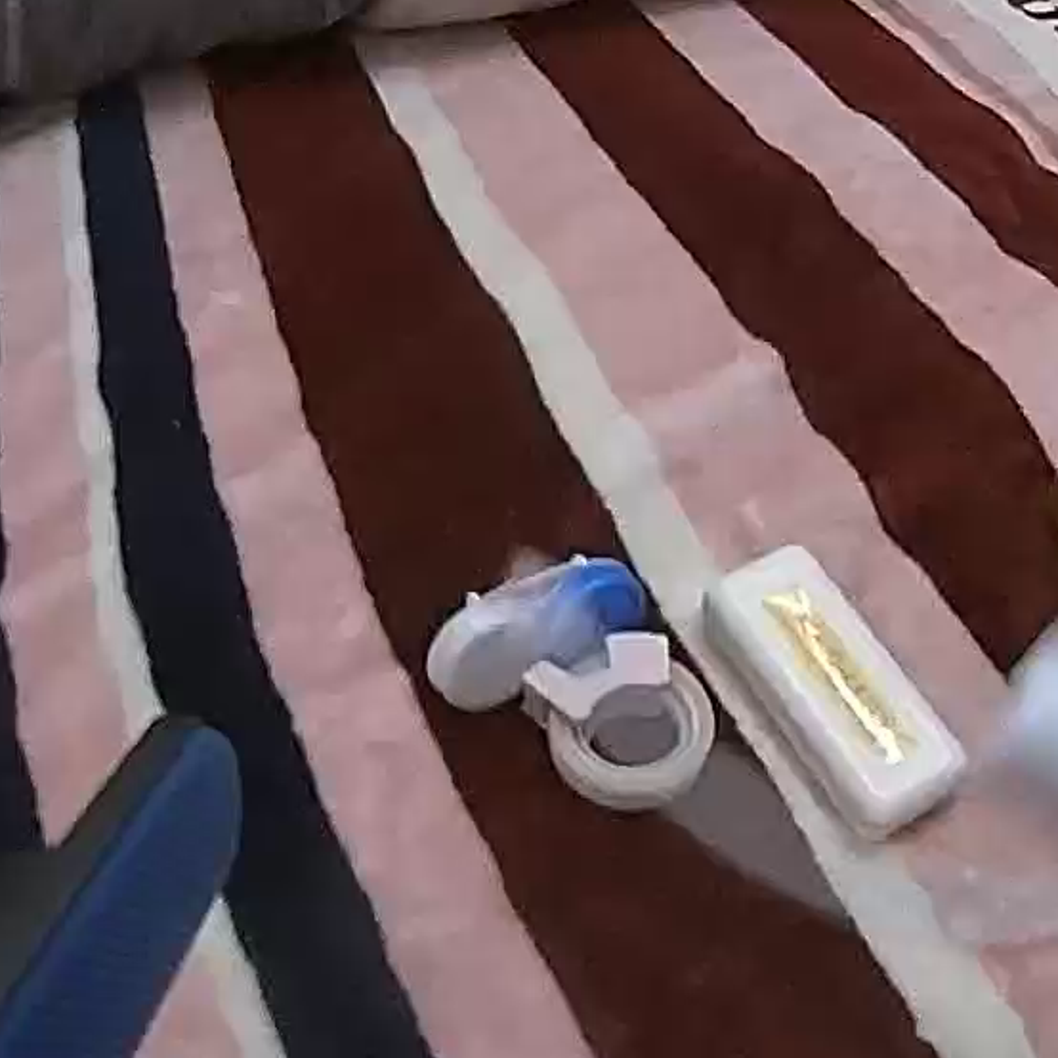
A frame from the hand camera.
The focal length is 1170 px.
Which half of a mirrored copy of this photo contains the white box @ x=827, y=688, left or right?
Left

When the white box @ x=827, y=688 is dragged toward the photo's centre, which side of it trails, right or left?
Right

